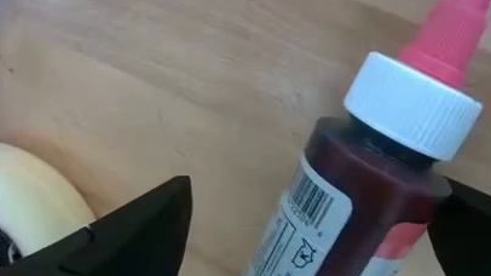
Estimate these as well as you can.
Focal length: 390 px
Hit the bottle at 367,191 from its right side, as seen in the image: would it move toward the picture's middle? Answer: yes
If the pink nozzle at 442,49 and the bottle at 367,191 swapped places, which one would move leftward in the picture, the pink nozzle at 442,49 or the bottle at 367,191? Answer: the pink nozzle
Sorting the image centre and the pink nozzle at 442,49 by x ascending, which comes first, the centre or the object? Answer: the centre
